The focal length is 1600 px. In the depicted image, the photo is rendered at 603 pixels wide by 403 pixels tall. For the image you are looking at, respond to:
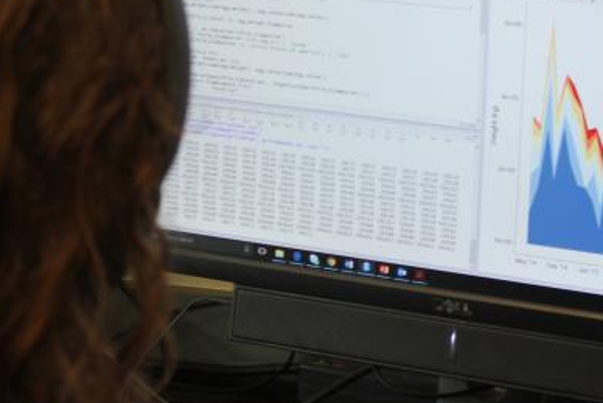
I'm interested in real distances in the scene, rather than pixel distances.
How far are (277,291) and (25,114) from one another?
58 cm

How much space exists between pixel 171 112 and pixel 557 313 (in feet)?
1.59

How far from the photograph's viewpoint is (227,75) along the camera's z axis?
3.68ft

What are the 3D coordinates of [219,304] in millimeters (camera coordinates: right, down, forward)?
(-69, 86, 1364)

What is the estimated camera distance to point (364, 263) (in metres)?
1.11

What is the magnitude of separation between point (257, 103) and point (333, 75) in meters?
0.06

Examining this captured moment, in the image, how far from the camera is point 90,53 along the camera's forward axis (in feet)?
1.95

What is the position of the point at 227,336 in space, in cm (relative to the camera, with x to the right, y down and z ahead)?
(-6, 11, 130)

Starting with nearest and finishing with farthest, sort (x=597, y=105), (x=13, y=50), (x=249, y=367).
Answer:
(x=13, y=50), (x=597, y=105), (x=249, y=367)

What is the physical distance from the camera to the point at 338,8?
3.54ft

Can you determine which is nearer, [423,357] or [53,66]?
[53,66]

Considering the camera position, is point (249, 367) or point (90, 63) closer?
point (90, 63)

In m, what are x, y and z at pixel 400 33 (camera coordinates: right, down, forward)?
(0.07, -0.11, 1.07)

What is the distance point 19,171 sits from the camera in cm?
58

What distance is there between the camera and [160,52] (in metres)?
0.64

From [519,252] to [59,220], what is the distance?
522mm

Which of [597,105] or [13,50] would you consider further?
[597,105]

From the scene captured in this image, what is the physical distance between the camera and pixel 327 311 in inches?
44.4

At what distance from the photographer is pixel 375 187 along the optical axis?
109 centimetres

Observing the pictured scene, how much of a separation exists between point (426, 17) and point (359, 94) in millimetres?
70

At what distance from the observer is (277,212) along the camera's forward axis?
3.70 ft

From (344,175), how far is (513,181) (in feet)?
0.39

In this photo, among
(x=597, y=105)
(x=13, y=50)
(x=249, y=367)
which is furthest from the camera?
(x=249, y=367)
